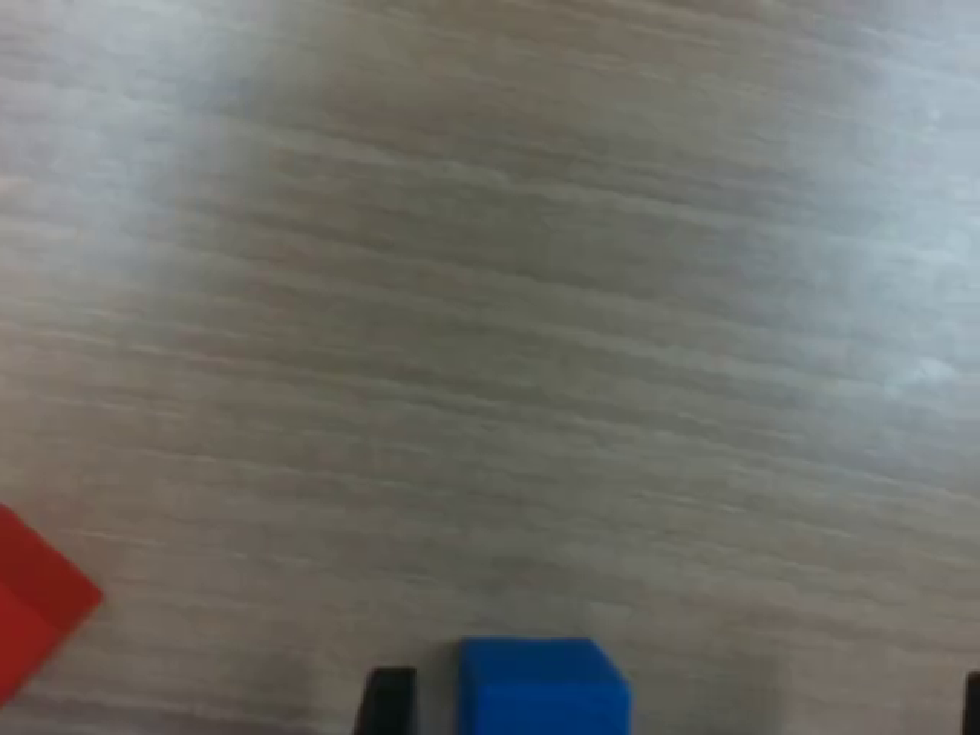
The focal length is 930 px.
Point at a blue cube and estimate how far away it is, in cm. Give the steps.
Position in the image: (545, 702)
Edge pixels: (458, 686), (627, 686)
Span in the image = 627 − 458 = 169 px
Real span ≈ 2.9 cm
Depth = focal length × real span ÷ span in the image = 930 × 2.9 ÷ 169 = 16.0 cm
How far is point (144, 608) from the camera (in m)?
0.167
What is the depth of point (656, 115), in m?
0.175
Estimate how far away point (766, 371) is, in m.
0.177
